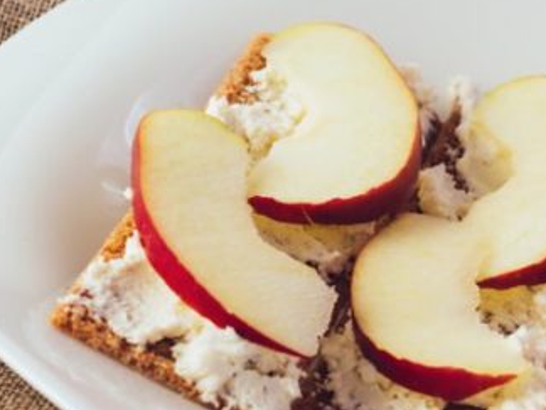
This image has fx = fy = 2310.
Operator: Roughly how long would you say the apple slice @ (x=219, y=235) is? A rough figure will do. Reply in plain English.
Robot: Roughly 70 mm at its longest.
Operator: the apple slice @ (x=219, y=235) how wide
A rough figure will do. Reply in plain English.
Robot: Roughly 27 mm.
